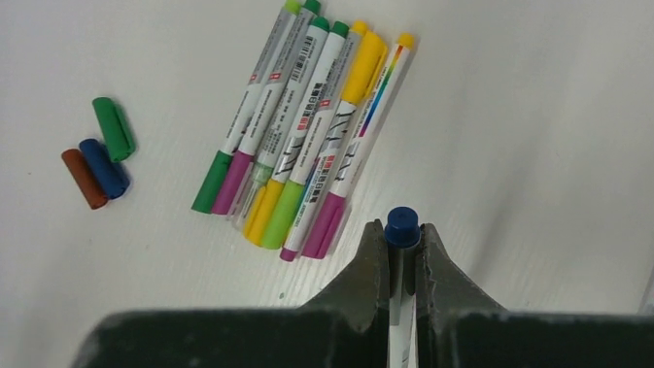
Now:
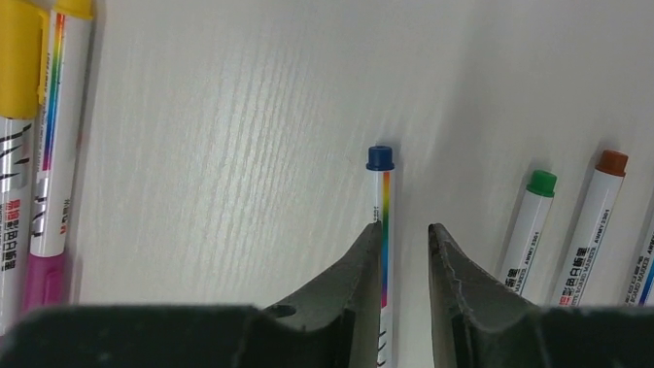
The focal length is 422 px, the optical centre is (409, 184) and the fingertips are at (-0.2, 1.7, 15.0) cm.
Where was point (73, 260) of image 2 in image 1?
[347, 206]
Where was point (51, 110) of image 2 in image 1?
[376, 99]
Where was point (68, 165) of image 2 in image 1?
[372, 138]
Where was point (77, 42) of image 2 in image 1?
[402, 62]
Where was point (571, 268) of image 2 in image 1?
out of view
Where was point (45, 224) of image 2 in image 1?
[346, 173]
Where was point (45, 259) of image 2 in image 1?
[337, 198]
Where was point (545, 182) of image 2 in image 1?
out of view
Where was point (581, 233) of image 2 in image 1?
out of view
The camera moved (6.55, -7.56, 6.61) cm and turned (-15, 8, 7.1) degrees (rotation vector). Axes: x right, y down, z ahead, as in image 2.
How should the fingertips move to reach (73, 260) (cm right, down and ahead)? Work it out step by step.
Same point in image 1: (347, 206)
Lens distortion: small
Corrected for the turn = (347, 206) rotated by (15, -8, -7.1) degrees = (279, 105)
Shift in x = 279 - 73 = 206 px
Pixels from centre = 279 - 409 = -130 px
Depth = (focal length * move right - pixels from centre * move ahead) / shift = (422 * 6.55 - (-130) * 6.61) / 206 = (2764.1 - (-859.3)) / 206 = 3623.4 / 206 = 17.6 cm
Right of the camera ~ -14.2 cm
Down from the camera ~ 3.2 cm
From the fingertips = (right, down, depth) - fingertips = (-14.2, 3.2, 17.6) - (-0.2, 1.7, 15.0) = (-14.0, 1.5, 2.6) cm
Would closing now pinch that exact spot? no
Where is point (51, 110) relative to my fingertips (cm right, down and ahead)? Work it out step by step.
Same point in image 1: (376, 99)
Lens distortion: small
Corrected for the turn = (376, 99) rotated by (15, -8, -7.1) degrees = (290, -20)
Shift in x = 290 - 51 = 239 px
Pixels from centre = 290 - 409 = -119 px
Depth = (focal length * move right - pixels from centre * move ahead) / shift = (422 * 6.55 - (-119) * 6.61) / 239 = (2764.1 - (-786.59)) / 239 = 3550.69 / 239 = 14.9 cm
Right of the camera ~ -12.8 cm
Down from the camera ~ -2.6 cm
From the fingertips = (right, down, depth) - fingertips = (-12.8, -2.6, 14.9) - (-0.2, 1.7, 15.0) = (-12.6, -4.3, -0.1) cm
Would closing now pinch that exact spot? no
